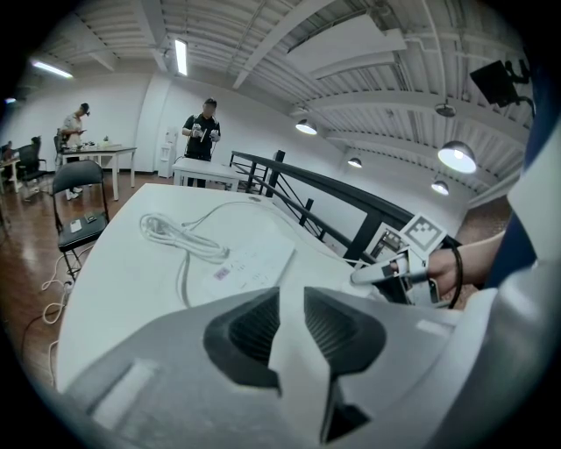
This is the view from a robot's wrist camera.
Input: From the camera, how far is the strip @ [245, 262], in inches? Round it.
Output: Roughly 9 inches.
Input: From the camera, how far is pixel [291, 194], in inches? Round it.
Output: Roughly 172 inches.
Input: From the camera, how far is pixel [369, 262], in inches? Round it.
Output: Roughly 18 inches.
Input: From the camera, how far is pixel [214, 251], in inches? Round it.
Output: Roughly 9 inches.
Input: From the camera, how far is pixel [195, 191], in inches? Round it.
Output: Roughly 19 inches.
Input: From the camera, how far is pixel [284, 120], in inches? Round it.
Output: Roughly 129 inches.
